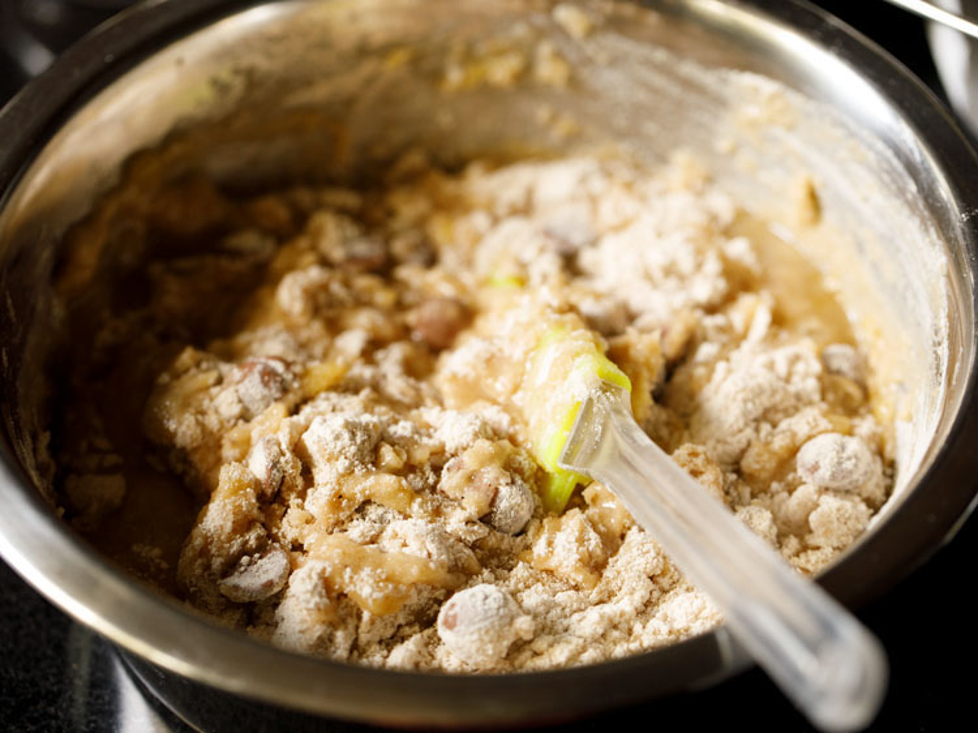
Q1. Estimate the camera's range to the clear plastic spatula handle at (736, 571).
A1. I'd estimate 284 millimeters.

